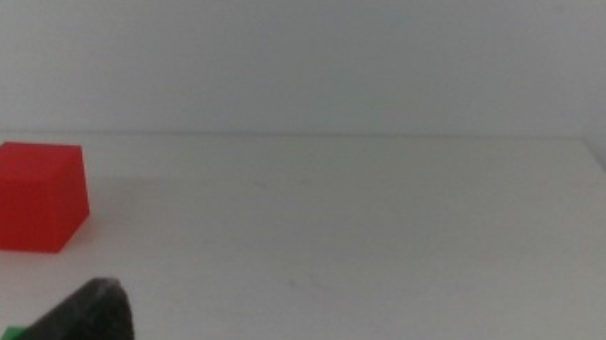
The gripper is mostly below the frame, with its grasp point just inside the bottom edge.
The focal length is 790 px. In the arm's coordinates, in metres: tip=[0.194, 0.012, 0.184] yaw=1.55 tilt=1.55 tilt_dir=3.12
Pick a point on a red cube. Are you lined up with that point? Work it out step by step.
Red cube: pixel (27, 197)
Going straight down, the gripper lands: below the image
Gap right in the image ≈ -0.192 m
Gap up in the image ≈ 0.339 m
Image right, in the arm's axes = (cos(yaw), sin(yaw)) = (cos(1.55), sin(1.55)) = (0.021, 1.000)
Image up, in the arm's axes = (-sin(yaw), cos(yaw)) = (-1.000, 0.021)
Move = gap right × image right + gap up × image up = -0.192 × (0.021, 1.000) + 0.339 × (-1.000, 0.021) = (-0.343, -0.185) m
Goal = tip + move = (0.194, 0.012) + (-0.343, -0.185) = (-0.149, -0.173) m
Distance to move = √((-0.343)² + (-0.185)²) = 0.390 m
Lined up (within 0.02 m)? 0.390 ≥ 0.02, so no
